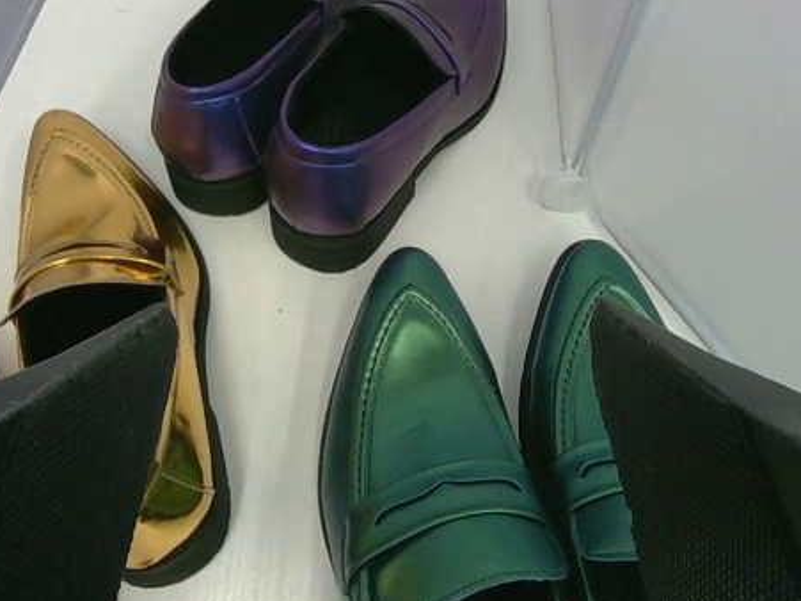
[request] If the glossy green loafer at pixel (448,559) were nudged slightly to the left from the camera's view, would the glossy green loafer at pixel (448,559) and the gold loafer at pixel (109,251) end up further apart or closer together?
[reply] closer together
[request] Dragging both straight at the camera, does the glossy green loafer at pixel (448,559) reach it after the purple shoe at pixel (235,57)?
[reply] no
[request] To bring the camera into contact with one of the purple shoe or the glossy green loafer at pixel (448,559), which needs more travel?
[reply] the purple shoe
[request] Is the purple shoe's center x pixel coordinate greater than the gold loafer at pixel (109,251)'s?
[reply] yes
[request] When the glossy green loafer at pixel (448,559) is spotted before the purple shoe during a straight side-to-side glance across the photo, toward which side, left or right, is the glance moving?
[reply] left
